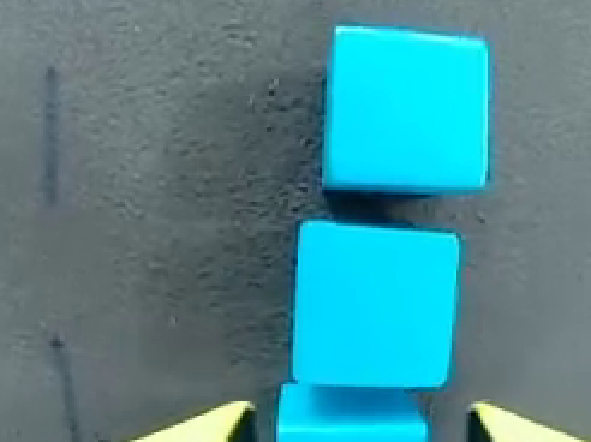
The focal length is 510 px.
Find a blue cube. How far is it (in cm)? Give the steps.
Position in the image: (409, 94)
Opposite edges: (328, 107), (487, 113)
Size in pixels = √((487 − 328)² + (113 − 107)²) = 159 px
Real size ≈ 3.0 cm
Depth = focal length × real size ÷ size in pixels = 510 × 3.0 ÷ 159 = 9.6 cm
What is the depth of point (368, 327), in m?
0.092
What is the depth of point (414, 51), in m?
0.092
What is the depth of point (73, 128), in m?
0.113
